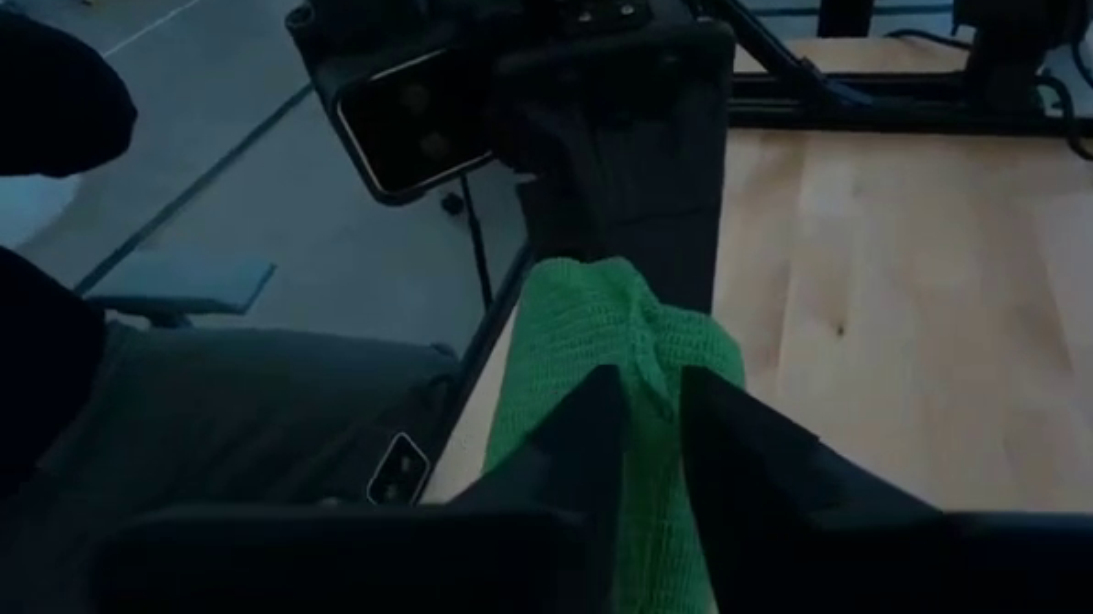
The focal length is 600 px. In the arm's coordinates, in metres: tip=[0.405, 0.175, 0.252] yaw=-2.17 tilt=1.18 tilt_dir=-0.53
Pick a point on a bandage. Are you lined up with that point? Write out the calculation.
Bandage: pixel (596, 341)
Where the gripper would land if lowered vertically: (651, 405)
Error right in the picture: about -0.009 m
Error up in the picture: about 0.012 m
Picture right, in the arm's axes = (cos(yaw), sin(yaw)) = (cos(-2.17), sin(-2.17)) = (-0.564, -0.826)
Picture up, in the arm's axes = (-sin(yaw), cos(yaw)) = (0.826, -0.564)
Move = error right * picture right + error up * picture up = -0.009 * (-0.564, -0.826) + 0.012 * (0.826, -0.564) = (0.015, 0.001) m
Goal = tip + move = (0.405, 0.175) + (0.015, 0.001) = (0.420, 0.176) m
Distance to move = sqrt(0.015^2 + 0.001^2) = 0.015 m
Lined up (within 0.02 m)? 0.015 < 0.02, so yes
